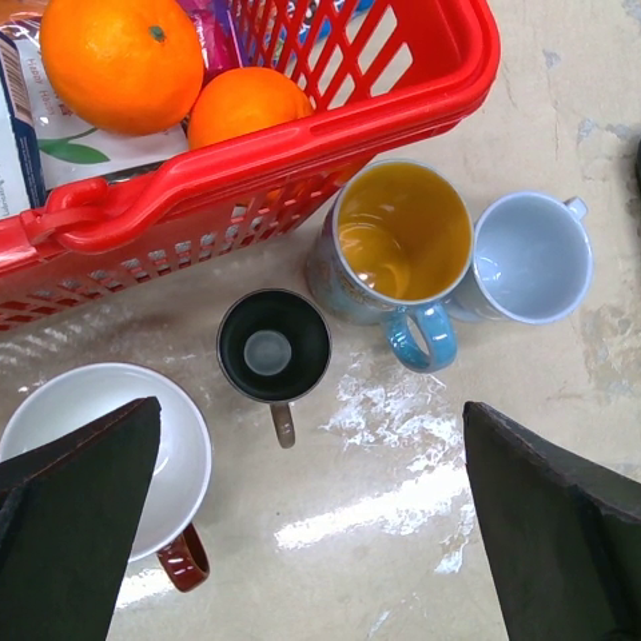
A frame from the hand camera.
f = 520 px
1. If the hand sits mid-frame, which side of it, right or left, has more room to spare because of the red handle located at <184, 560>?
Right.
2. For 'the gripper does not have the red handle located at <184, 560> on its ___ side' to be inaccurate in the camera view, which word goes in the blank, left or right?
Left.
